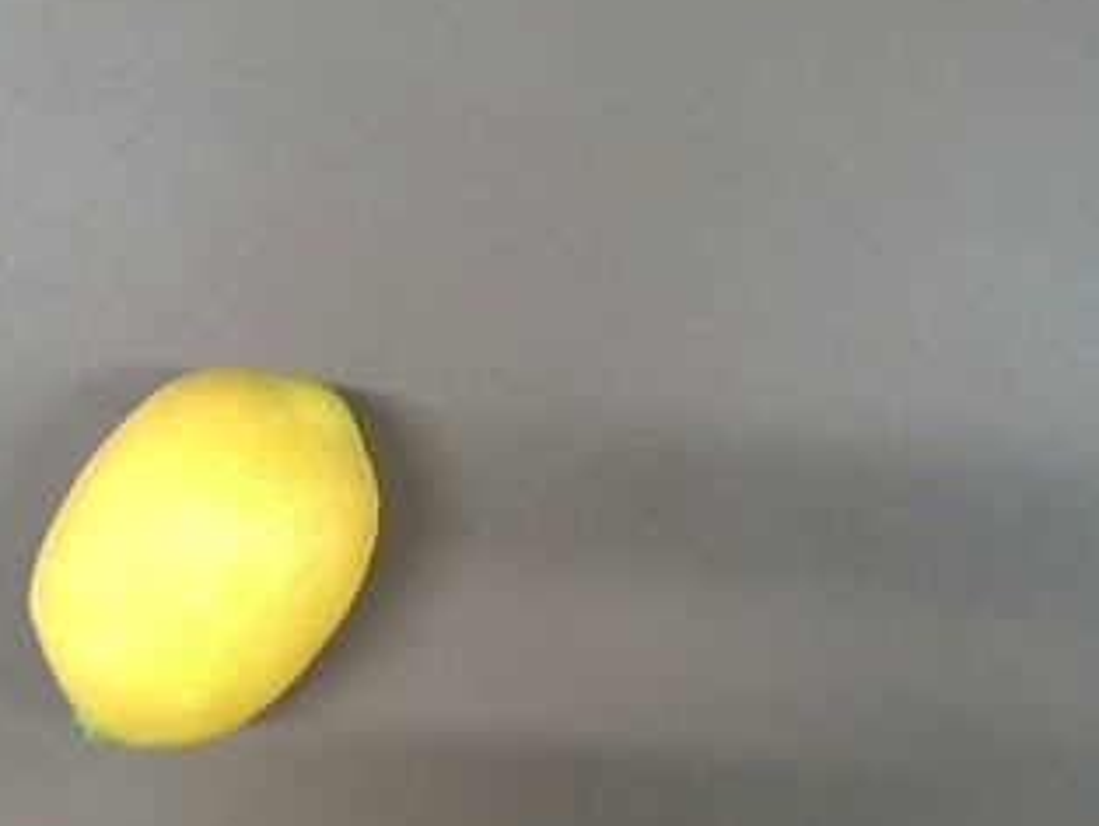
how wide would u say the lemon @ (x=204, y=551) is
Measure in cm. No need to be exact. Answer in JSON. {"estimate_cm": 9}
